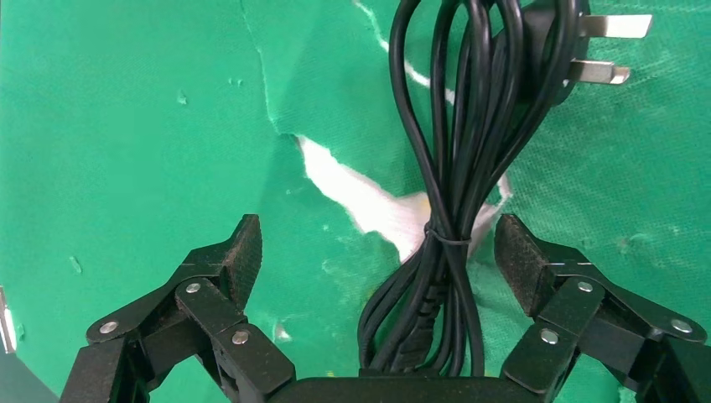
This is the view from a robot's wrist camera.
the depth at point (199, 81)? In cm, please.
about 21.1 cm

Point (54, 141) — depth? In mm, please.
about 274 mm

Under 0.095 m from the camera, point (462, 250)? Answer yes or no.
no

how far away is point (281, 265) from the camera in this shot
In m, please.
about 0.220 m

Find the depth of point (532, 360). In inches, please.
about 3.0 in

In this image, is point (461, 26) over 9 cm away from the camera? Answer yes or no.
yes

